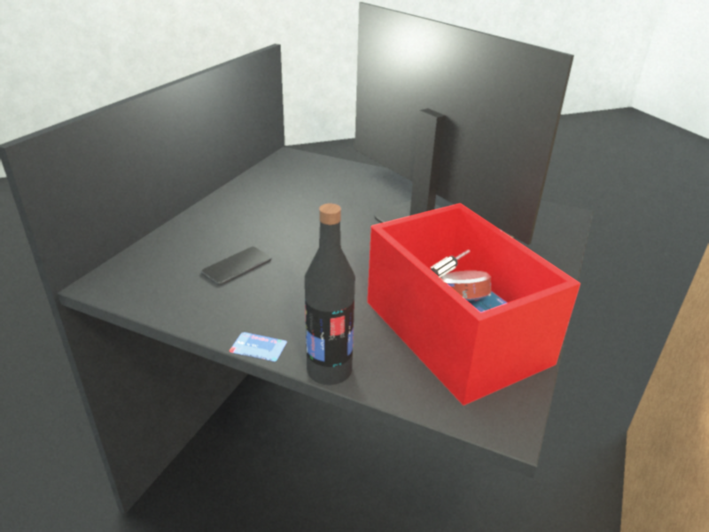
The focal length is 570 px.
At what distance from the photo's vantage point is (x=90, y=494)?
1534mm

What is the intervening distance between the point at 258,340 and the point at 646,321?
180.1cm

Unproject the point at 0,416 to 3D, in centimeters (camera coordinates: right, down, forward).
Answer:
(-109.0, 46.3, 174.8)

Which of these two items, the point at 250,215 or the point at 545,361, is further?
the point at 250,215

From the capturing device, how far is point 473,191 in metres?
1.196

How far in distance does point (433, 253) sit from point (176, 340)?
19.97 inches

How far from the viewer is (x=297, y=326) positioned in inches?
40.92

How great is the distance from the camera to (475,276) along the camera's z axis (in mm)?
958

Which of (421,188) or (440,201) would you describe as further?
(440,201)

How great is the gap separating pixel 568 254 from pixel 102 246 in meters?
1.009

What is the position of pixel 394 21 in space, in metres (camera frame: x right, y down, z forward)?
(0.087, -0.530, 1.232)

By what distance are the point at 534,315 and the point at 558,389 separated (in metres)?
1.175

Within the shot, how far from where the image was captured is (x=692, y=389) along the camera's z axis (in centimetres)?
118.6

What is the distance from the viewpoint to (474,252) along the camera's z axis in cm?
107.4

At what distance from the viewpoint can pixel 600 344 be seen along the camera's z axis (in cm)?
210.6

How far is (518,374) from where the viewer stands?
92.8 cm

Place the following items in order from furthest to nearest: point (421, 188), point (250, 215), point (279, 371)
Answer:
point (250, 215), point (421, 188), point (279, 371)
